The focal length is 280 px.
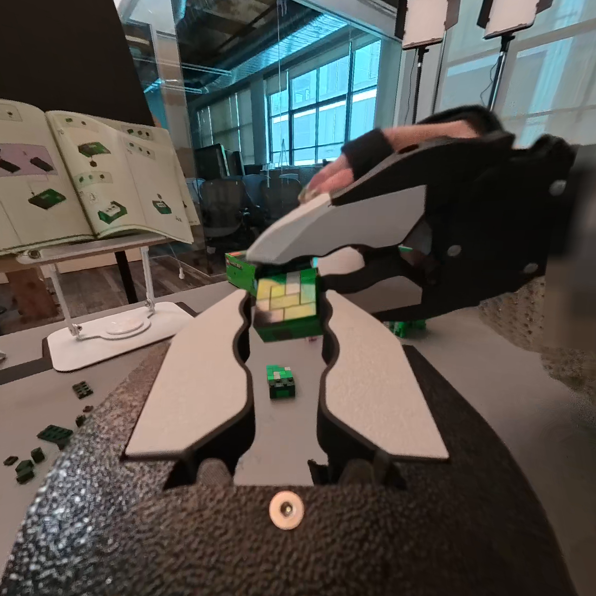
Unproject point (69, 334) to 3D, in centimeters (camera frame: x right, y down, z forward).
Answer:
(-41.1, 6.6, 48.5)

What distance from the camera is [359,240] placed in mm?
143

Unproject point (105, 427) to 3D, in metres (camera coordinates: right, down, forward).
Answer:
(-0.046, 0.031, 0.063)

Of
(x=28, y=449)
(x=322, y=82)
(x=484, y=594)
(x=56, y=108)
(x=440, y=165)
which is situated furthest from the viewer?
(x=322, y=82)

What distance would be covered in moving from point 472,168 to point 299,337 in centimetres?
10.4

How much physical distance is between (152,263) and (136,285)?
0.806 m

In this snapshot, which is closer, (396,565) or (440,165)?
(396,565)

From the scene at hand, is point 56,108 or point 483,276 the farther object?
point 56,108

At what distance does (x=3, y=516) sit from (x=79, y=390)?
156 mm

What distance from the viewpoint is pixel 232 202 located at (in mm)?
3469

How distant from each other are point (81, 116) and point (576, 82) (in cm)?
442.7

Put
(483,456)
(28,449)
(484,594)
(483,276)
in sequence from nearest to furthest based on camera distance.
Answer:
(484,594), (483,456), (483,276), (28,449)

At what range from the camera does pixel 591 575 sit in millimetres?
191

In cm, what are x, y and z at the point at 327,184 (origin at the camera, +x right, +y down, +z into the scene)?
(1.5, -6.0, 15.6)

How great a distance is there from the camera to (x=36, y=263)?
14.69 inches

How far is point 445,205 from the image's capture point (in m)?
0.136

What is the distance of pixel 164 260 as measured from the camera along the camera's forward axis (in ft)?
11.869

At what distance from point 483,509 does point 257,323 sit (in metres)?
0.104

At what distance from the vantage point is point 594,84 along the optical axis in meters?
2.979

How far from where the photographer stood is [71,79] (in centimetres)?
41.5

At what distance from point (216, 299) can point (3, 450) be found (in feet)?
1.389

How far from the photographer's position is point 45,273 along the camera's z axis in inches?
116.71

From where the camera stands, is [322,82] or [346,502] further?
[322,82]
